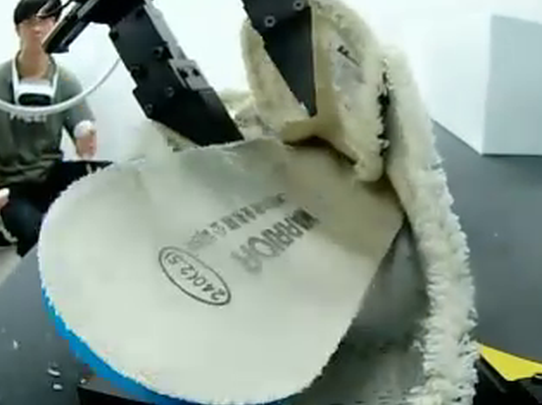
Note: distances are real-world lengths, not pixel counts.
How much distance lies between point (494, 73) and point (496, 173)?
0.100 meters

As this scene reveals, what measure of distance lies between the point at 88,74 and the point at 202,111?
1743mm

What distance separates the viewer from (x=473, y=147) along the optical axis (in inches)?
12.73

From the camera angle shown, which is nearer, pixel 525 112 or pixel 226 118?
pixel 226 118

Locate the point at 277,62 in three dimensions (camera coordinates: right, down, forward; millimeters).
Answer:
(1, -49, 122)

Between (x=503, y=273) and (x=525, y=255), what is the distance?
0.024 meters

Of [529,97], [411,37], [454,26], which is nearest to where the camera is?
[529,97]

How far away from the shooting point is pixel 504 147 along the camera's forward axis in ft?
1.004

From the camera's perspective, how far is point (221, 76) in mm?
1482

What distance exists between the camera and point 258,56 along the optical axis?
13.1cm

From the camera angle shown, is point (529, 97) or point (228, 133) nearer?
point (228, 133)

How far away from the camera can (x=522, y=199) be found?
0.218 m

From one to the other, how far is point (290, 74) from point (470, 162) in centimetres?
24.0

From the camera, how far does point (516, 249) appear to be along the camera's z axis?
0.166m

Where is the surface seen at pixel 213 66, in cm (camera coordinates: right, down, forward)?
(-26.2, -57.2, 146.6)

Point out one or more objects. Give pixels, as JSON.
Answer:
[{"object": "insole", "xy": [206, 271]}, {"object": "shoe", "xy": [404, 331]}]

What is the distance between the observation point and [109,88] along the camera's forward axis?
1.556m

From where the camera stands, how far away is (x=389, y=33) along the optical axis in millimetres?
1344
